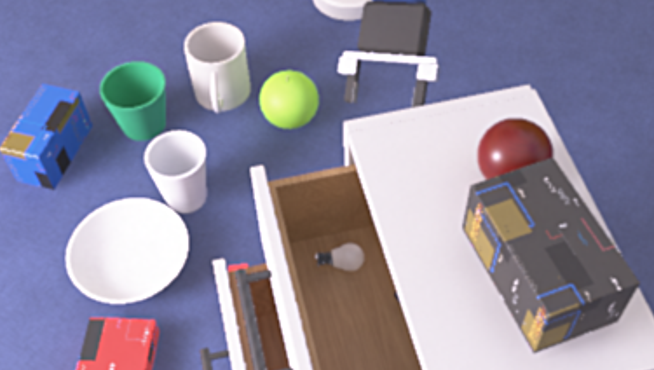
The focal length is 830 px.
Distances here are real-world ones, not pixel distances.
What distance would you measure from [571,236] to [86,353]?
604mm

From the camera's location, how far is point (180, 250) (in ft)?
3.52

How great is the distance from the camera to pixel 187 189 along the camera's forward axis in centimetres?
108.2

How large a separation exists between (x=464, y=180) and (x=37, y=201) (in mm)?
659

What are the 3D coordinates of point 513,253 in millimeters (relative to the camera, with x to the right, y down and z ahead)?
(143, 53, 641)

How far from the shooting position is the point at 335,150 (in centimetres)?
119.2

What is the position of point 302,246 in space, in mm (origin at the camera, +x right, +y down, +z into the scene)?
(-27, 68, 901)

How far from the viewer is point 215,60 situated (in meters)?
1.27

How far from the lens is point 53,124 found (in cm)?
113.3

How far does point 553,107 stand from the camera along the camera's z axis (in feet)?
4.04

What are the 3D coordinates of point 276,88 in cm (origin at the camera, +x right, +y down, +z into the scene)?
(-7.2, -13.6, 116.5)

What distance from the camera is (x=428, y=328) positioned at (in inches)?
26.68

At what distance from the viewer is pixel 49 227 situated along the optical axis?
3.692 ft

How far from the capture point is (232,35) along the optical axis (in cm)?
121.9
